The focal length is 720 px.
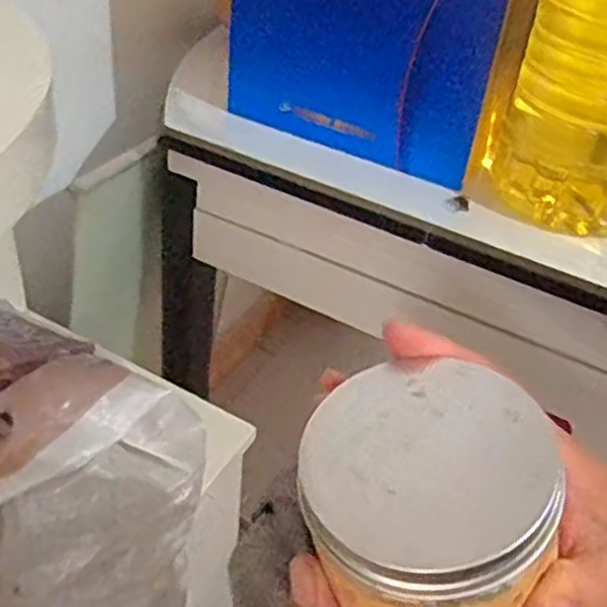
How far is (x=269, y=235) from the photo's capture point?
761mm

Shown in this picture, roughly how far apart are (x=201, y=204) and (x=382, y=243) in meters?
0.22

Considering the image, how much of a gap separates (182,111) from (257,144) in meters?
0.10

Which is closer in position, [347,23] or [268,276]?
[347,23]

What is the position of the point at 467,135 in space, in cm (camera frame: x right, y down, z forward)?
(15.5, -15.9, 65.7)

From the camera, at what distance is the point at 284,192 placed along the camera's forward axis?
69.7 centimetres

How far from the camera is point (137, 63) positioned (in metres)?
0.89

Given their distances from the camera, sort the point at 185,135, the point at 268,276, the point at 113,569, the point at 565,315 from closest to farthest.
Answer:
the point at 113,569 < the point at 565,315 < the point at 185,135 < the point at 268,276

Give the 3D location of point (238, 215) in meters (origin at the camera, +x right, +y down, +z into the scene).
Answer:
(-0.070, -0.096, 0.768)

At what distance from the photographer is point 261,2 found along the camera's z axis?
0.67 meters

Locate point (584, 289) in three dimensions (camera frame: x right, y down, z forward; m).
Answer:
(0.234, -0.012, 0.591)

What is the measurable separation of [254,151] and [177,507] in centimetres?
34.4

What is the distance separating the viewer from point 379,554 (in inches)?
8.56

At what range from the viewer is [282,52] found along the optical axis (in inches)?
27.34

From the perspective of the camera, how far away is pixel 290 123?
728 millimetres

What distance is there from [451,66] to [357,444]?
47.9 cm

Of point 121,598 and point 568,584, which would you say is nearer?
point 568,584

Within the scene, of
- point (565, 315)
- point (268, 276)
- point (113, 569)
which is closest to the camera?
point (113, 569)

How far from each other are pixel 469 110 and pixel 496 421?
18.30 inches

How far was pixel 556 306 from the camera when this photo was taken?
2.098 ft

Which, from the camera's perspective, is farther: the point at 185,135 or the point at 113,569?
the point at 185,135

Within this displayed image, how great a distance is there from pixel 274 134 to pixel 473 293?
0.26 m

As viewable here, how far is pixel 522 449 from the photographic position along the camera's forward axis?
0.23 m
